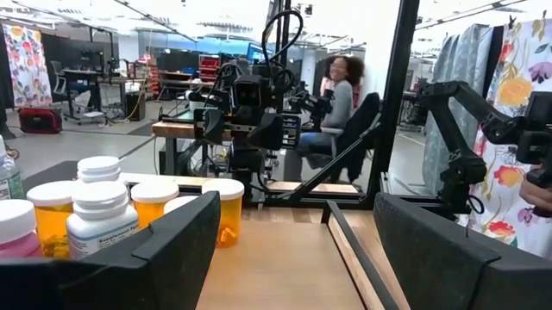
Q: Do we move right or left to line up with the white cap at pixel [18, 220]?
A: left
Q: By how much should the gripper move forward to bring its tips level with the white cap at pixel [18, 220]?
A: 0.073 meters
